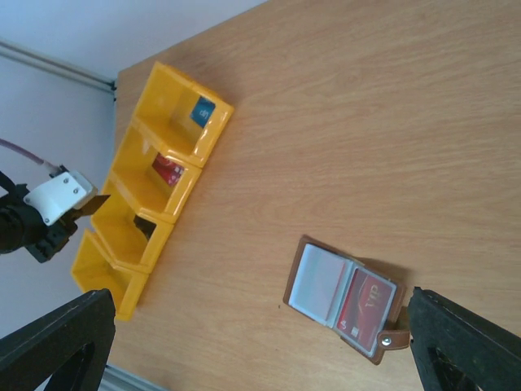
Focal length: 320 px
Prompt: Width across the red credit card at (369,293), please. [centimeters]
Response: 5.2 cm.

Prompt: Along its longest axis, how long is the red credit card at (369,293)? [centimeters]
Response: 8.7 cm.

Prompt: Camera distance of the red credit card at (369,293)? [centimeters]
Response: 39.0 cm.

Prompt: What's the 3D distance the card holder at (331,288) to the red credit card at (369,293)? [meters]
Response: 0.053 m.

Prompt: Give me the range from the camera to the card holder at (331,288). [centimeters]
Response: 42.7 cm.

